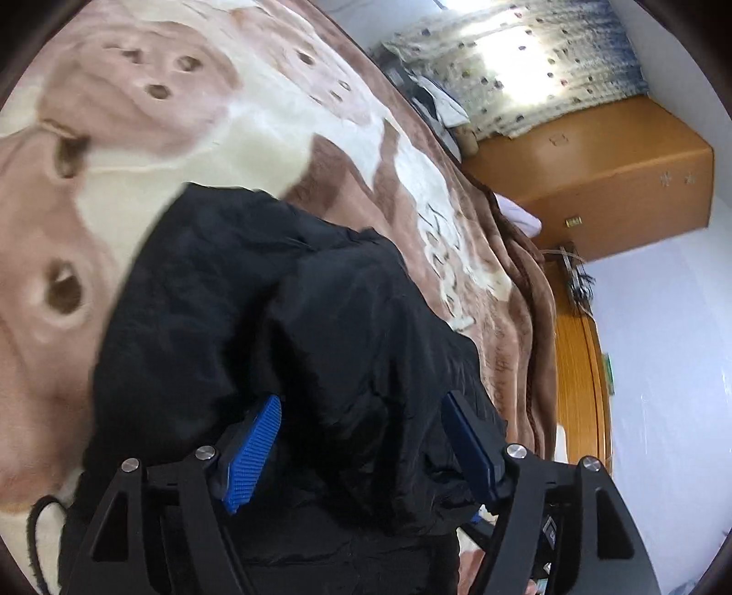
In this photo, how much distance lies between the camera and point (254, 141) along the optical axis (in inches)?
9.03

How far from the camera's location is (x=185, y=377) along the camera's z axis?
106 mm

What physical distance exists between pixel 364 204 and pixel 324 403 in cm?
30.3

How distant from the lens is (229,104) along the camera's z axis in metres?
0.207

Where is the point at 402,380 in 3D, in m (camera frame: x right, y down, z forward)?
(0.020, 0.032, 0.144)

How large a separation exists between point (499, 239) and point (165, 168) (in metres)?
0.997

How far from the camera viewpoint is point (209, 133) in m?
0.188

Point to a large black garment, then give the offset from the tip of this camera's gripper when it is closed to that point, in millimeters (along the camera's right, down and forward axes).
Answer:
(284, 321), offset (-33, -34, -15)

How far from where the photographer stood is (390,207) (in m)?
0.419

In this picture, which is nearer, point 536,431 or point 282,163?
point 282,163

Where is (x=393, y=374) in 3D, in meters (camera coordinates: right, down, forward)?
(0.016, 0.029, 0.145)

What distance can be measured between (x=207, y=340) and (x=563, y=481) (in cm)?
14.9

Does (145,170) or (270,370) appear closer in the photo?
(270,370)

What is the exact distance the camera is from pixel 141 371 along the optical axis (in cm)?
9.4

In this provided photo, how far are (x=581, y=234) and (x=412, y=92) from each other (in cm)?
112.0

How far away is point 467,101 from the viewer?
1.256 m

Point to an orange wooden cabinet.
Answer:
[609, 183]

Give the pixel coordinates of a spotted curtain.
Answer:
(526, 73)

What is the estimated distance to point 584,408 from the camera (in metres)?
0.850

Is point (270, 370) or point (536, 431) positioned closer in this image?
point (270, 370)
